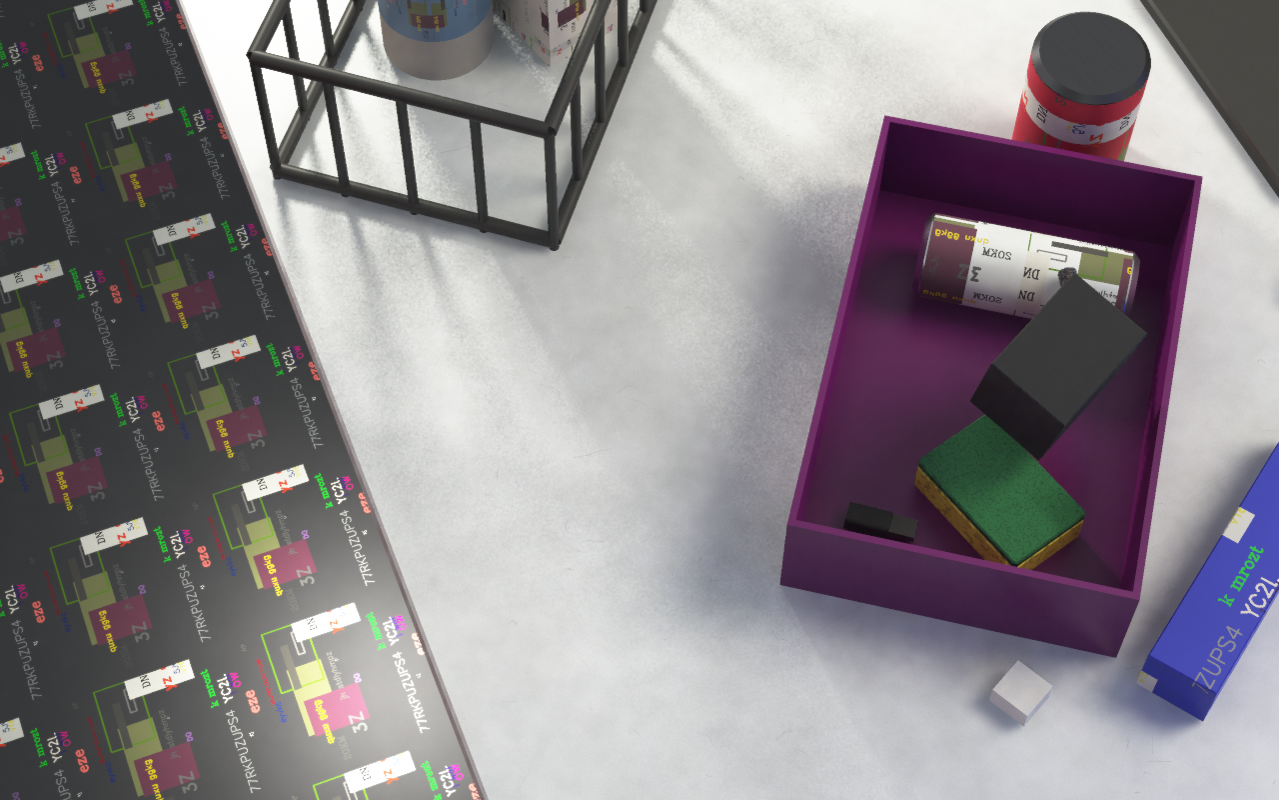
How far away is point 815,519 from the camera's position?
56.92 inches

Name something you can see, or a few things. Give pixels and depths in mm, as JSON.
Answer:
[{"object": "plug", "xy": [879, 522], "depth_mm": 1431}, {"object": "sponge", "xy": [998, 496], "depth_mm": 1422}]

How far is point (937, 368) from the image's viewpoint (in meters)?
1.502

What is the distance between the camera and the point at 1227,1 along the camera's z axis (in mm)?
1645

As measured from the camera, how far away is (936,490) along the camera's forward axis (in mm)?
1434

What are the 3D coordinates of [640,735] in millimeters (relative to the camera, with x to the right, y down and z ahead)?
(1, 191, 1376)

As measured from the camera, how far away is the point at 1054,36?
4.929 ft

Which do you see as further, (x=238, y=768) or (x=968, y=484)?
(x=238, y=768)

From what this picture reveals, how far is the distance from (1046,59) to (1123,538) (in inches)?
11.82

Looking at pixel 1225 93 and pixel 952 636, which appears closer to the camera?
pixel 952 636

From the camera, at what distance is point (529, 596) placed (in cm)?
142.2

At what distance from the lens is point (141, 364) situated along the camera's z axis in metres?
2.500

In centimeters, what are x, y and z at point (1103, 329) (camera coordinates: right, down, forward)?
(26.1, -4.0, 135.5)

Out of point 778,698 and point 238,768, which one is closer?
point 778,698

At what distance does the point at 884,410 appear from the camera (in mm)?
1486

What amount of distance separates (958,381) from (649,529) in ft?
0.714

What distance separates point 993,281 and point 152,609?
114.6 centimetres

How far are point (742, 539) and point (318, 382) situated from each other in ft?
3.686
